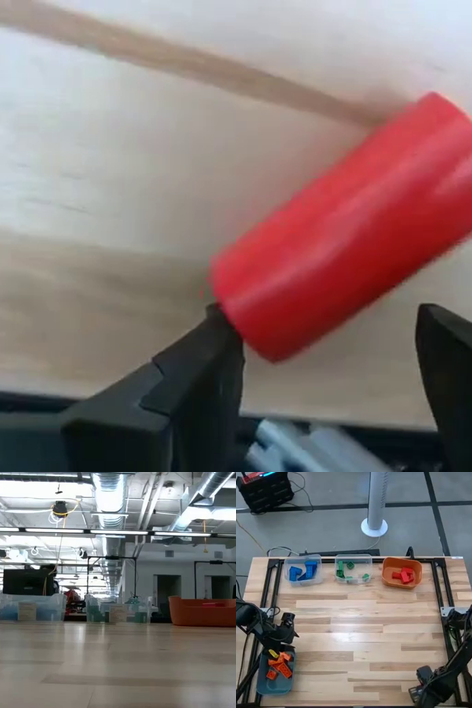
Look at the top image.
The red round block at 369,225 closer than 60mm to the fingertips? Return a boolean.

true

